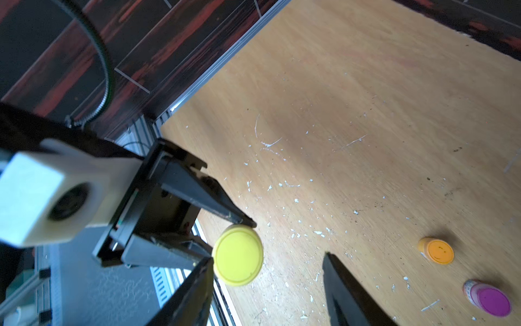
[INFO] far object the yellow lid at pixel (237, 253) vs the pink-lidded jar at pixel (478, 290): the pink-lidded jar
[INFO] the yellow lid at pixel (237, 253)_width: 33 millimetres
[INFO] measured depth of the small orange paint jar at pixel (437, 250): 273 millimetres
